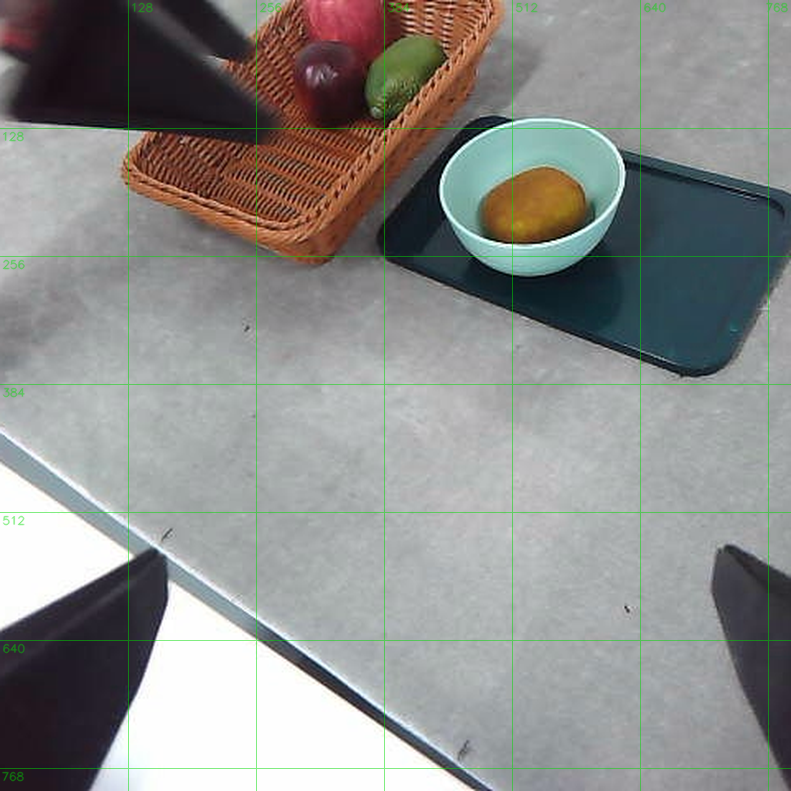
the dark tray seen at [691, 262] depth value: 0.500 m
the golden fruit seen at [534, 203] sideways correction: right by 0.062 m
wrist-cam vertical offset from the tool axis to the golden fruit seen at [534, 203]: up by 0.012 m
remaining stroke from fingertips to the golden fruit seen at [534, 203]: 0.395 m
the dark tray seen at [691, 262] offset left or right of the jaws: right by 0.168 m
